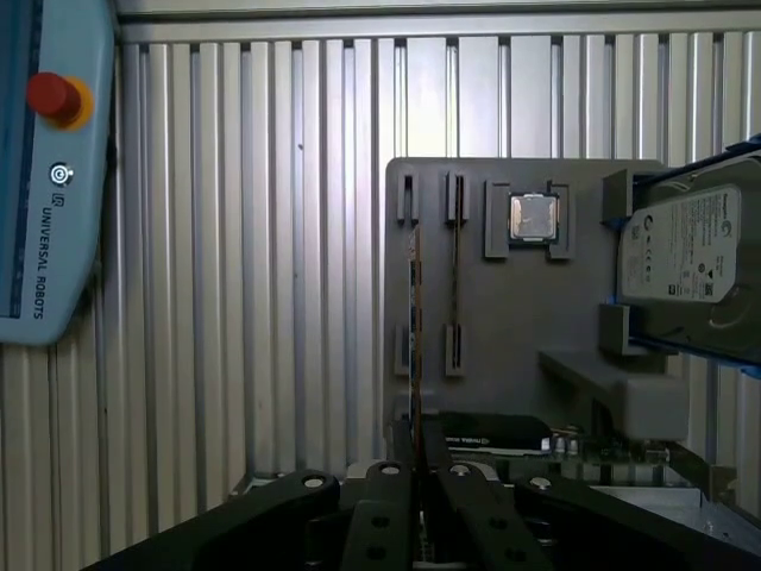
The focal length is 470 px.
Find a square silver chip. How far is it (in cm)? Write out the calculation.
Location: (532, 211)
Edge pixels: (510, 217), (557, 217)
Apparent size = 557 - 510 = 47 px
True size: about 3.3 cm
Depth = focal length * true size / apparent size = 470 * 3.3 / 47 = 33.0 cm
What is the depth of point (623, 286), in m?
0.331
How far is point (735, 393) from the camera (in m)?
0.352
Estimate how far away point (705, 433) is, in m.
0.353
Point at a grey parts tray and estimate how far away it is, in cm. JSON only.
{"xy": [529, 296], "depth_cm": 34.8}
